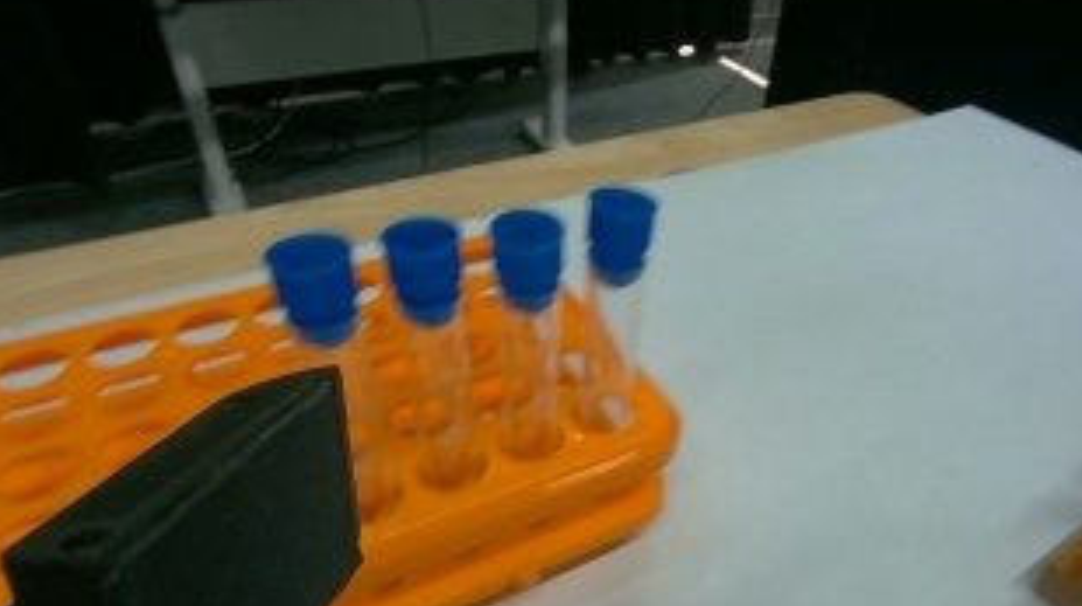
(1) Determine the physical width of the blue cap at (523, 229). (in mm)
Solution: 14
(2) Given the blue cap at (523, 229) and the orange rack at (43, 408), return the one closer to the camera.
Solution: blue cap
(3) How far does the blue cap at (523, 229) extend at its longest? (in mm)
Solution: 21
